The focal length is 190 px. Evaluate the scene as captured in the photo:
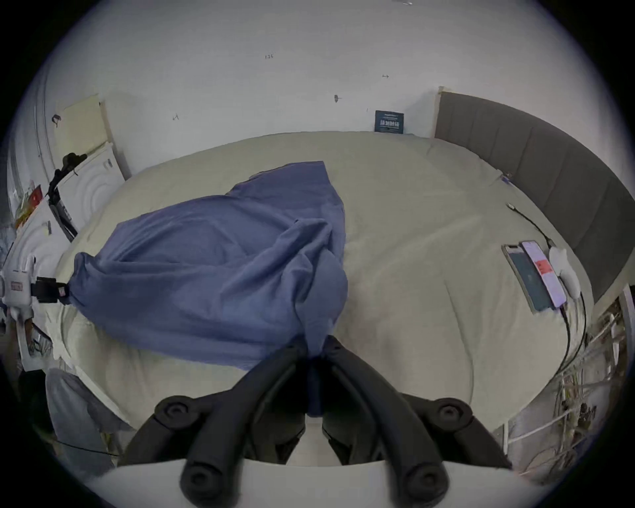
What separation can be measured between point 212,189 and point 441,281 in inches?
19.62

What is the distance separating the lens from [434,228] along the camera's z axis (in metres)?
0.268

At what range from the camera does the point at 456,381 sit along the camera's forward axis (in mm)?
125

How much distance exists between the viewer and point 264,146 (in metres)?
0.658

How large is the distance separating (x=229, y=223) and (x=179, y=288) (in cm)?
11.2

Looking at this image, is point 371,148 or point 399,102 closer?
point 371,148

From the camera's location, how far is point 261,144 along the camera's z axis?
696mm

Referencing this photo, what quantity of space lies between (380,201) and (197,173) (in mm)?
583

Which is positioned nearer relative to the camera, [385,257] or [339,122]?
[385,257]

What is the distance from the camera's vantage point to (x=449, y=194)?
13.26 inches

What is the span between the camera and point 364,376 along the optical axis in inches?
2.51

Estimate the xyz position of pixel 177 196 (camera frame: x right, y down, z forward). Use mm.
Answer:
(-382, -156, 403)

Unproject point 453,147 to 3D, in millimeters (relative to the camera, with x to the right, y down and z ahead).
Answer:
(595, -468, 591)

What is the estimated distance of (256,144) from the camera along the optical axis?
72.0 cm

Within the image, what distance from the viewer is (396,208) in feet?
0.996

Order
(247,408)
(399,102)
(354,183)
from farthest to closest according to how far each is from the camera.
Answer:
(399,102) → (354,183) → (247,408)

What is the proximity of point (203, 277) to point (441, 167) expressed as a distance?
24.76 inches

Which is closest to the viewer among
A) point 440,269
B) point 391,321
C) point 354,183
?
point 391,321

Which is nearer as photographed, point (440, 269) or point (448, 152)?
point (440, 269)

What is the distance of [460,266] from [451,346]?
4.72 inches

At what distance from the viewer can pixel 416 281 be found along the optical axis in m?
0.209

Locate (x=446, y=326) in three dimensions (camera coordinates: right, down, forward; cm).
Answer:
(14.3, 8.0, 16.7)

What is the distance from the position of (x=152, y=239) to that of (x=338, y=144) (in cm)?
61.8
